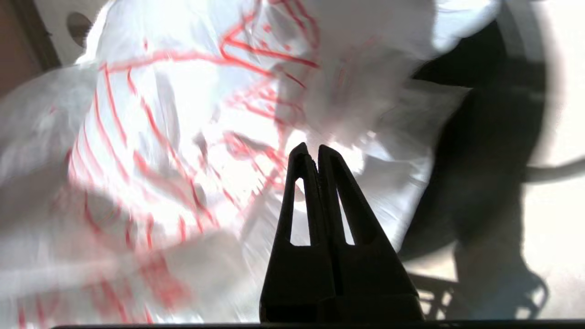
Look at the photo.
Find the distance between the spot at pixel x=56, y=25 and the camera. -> Roughly 52.8 centimetres
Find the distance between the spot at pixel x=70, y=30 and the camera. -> Roughly 52.6 centimetres
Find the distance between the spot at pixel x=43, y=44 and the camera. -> Roughly 54.9 centimetres
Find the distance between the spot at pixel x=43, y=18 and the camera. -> Roughly 52.9 centimetres
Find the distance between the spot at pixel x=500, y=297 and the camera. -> Roughly 56.7 centimetres
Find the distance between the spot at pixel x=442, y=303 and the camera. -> Roughly 60.7 centimetres
